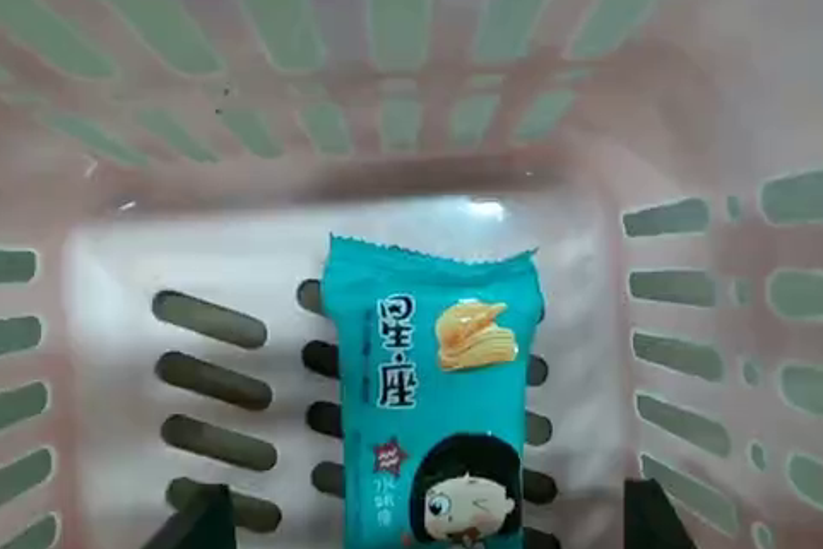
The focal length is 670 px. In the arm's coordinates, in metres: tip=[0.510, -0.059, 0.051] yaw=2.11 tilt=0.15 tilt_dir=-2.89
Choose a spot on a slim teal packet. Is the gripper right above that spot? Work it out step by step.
Slim teal packet: pixel (432, 459)
Going straight down, the gripper lands at: (435, 478)
Offset right in the picture ≈ -0.001 m
Offset up in the picture ≈ 0.005 m
Picture right, in the arm's axes = (cos(yaw), sin(yaw)) = (cos(2.11), sin(2.11)) = (-0.513, 0.858)
Picture up, in the arm's axes = (-sin(yaw), cos(yaw)) = (-0.858, -0.513)
Move = offset right · picture right + offset up · picture up = -0.001 · (-0.513, 0.858) + 0.005 · (-0.858, -0.513) = (-0.004, -0.003) m
New position = tip + move = (0.510, -0.059) + (-0.004, -0.003) = (0.506, -0.062) m
Distance to move = √((-0.004)² + (-0.003)²) = 0.005 m
Lined up (within 0.02 m)? 0.005 < 0.02, so yes
